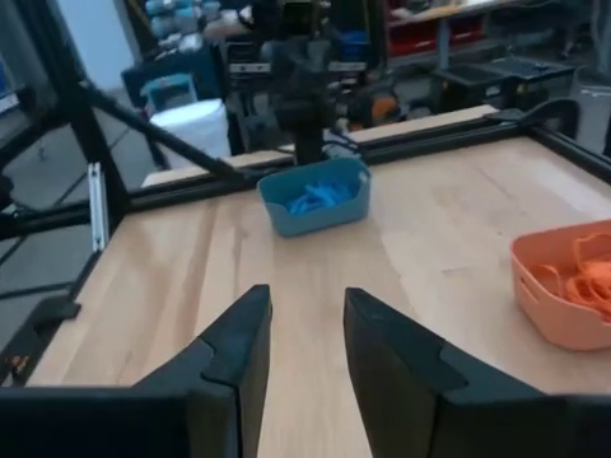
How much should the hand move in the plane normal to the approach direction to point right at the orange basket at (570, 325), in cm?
Right 22.1 centimetres, down 12.5 centimetres.
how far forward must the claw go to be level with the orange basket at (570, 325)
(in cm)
17.8 centimetres.
